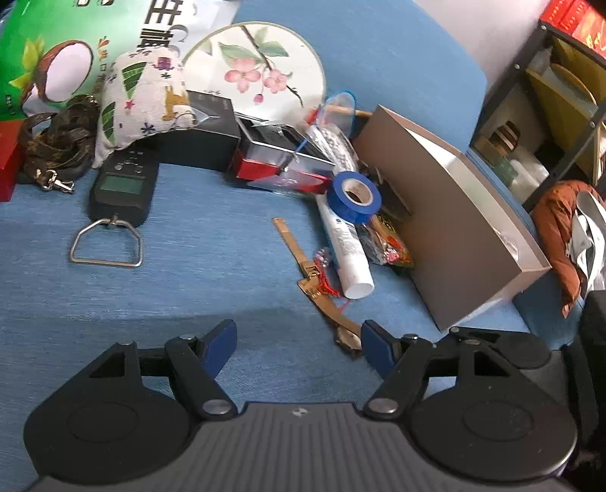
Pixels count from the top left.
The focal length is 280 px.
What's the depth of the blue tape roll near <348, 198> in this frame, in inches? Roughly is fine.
11 inches
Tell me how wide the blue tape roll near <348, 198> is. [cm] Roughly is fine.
6 centimetres
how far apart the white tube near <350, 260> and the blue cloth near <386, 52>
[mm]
346 millimetres
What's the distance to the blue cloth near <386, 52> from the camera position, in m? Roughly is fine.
0.34 metres
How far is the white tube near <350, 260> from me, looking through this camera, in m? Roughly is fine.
0.24 metres
